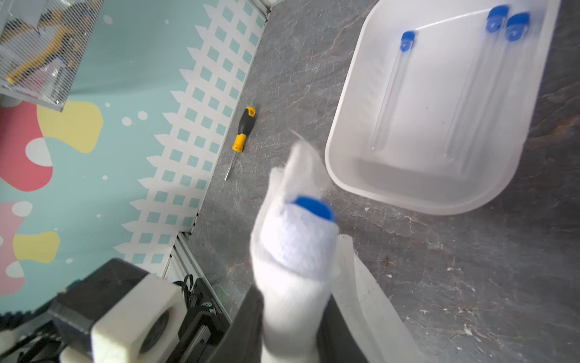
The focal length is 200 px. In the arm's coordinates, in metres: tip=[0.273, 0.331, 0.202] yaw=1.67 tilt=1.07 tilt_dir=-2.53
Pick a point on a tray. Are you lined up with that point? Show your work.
Tray: pixel (345, 179)
Going straight down, the gripper lands at: (401, 279)
Offset right in the picture ≈ -0.023 m
Offset up in the picture ≈ 0.099 m
Picture right, in the arm's axes = (cos(yaw), sin(yaw)) = (cos(1.67), sin(1.67)) = (-0.099, 0.995)
Picture up, in the arm's axes = (-sin(yaw), cos(yaw)) = (-0.995, -0.099)
Move = offset right * picture right + offset up * picture up = -0.023 * (-0.099, 0.995) + 0.099 * (-0.995, -0.099) = (-0.096, -0.033) m
New position = tip + move = (0.273, 0.331) + (-0.096, -0.033) = (0.177, 0.298) m
Length of the move = sqrt((-0.096)^2 + (-0.033)^2) = 0.102 m
Lined up (within 0.02 m)? 0.102 >= 0.02, so no
